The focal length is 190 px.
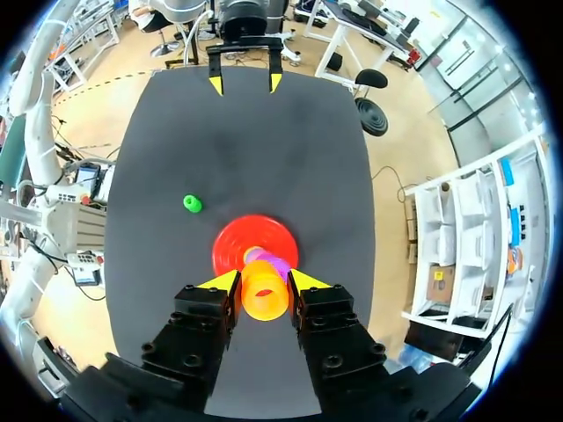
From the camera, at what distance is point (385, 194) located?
133.0cm

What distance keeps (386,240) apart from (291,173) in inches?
49.56

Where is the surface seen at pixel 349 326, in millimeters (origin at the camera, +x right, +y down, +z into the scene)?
(34, 52, 63)

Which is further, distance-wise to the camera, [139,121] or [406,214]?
[406,214]

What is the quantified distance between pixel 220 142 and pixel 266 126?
120 mm

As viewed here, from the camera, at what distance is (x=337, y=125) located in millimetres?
455

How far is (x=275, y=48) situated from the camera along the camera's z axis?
23.9cm

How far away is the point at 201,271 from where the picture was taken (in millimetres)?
345

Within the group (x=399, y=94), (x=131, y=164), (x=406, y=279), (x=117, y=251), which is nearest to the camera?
(x=117, y=251)

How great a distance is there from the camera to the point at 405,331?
3.630ft

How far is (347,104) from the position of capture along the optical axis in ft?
1.57

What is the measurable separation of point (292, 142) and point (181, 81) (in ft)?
1.29

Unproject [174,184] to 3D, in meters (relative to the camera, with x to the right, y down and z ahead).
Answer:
(-0.212, -0.047, 0.370)

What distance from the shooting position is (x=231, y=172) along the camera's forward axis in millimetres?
393

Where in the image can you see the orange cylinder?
(265, 301)

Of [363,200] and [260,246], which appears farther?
[363,200]

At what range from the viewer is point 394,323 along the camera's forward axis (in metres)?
1.11

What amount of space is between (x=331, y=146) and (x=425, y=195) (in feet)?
4.41
